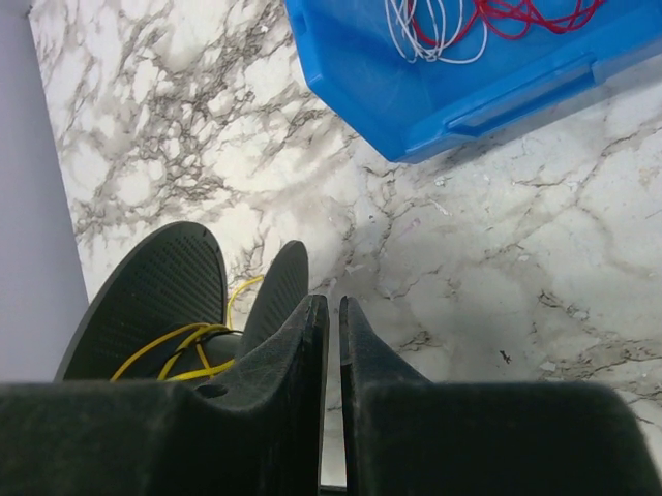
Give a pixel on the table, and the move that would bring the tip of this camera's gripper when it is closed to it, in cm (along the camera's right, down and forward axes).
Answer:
[632,258], offset (16.2, -1.4, 8.4)

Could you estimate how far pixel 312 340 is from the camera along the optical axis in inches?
4.44

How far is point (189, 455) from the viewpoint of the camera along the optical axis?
0.134 ft

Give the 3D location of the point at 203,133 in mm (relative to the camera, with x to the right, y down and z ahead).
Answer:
(-129, -116, 459)

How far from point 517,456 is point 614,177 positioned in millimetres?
255

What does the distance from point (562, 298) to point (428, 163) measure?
12.1cm

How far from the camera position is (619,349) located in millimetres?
241

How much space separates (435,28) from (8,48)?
0.754 metres

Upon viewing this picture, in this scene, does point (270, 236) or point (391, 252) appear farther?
point (270, 236)

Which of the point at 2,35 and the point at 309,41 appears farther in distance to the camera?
the point at 2,35

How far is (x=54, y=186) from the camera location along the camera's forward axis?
2.374 ft

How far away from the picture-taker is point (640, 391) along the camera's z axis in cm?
23.6

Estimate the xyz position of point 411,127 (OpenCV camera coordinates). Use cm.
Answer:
(4.5, -6.7, 24.9)

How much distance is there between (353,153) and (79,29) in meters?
0.499

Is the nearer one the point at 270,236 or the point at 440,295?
the point at 440,295

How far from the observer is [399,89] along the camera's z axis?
26.8 cm

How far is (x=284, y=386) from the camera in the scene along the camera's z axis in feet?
0.254

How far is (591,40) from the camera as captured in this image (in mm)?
189
